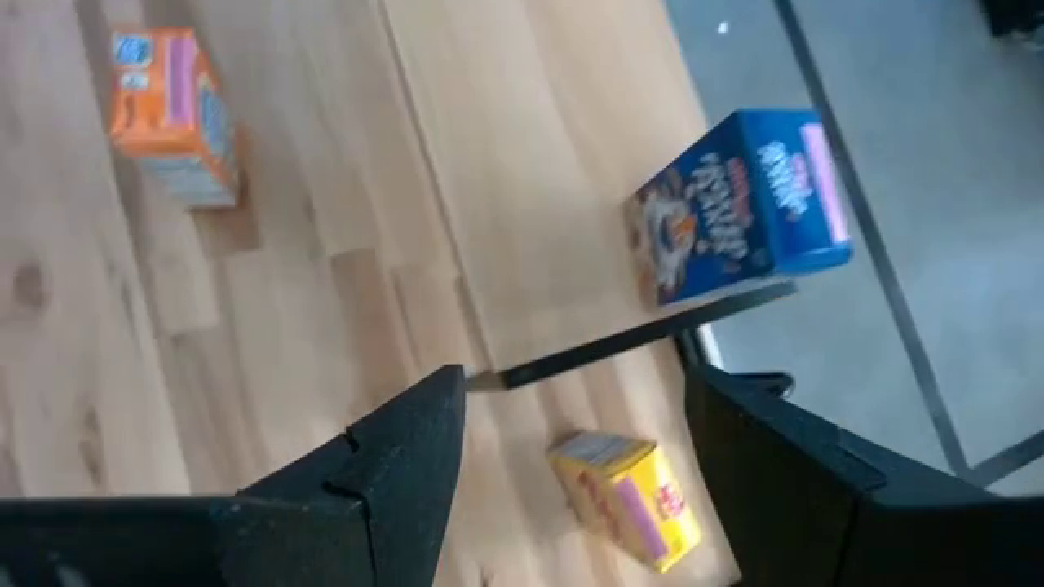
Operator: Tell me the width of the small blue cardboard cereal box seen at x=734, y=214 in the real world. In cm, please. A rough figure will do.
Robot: 7 cm
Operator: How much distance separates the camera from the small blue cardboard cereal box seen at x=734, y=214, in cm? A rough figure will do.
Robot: 24 cm
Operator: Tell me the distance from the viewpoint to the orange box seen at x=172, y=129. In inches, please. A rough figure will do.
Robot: 12 in
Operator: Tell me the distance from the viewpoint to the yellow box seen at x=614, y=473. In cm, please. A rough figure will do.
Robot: 34 cm
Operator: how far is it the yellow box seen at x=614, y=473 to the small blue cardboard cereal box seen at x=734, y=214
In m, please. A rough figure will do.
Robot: 0.18 m
